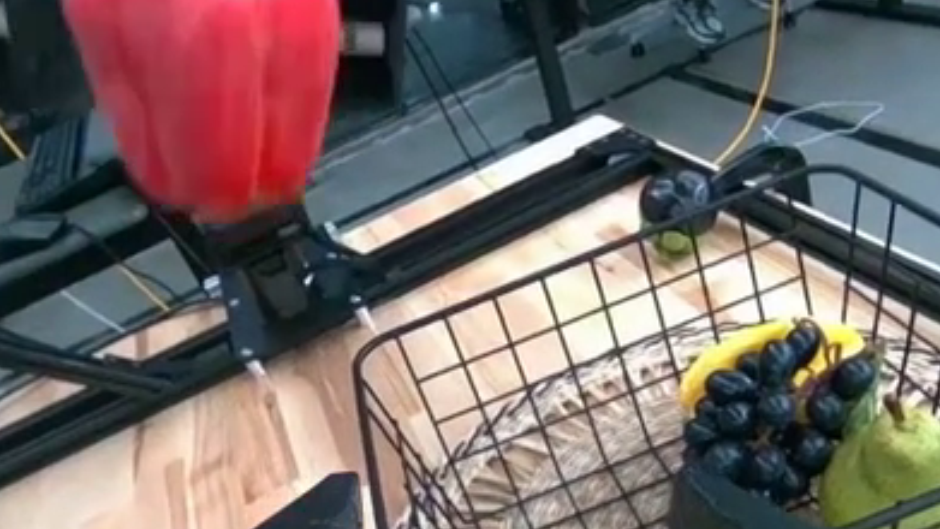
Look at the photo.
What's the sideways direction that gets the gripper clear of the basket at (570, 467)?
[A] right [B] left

[B] left

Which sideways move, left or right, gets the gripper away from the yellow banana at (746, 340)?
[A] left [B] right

[A] left

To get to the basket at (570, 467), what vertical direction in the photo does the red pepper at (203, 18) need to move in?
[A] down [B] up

[A] down

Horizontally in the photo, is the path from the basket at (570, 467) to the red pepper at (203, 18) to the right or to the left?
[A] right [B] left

[B] left

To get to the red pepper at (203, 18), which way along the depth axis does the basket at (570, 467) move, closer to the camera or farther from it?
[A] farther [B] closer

[B] closer

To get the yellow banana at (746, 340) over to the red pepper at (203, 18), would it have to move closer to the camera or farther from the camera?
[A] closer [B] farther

[A] closer

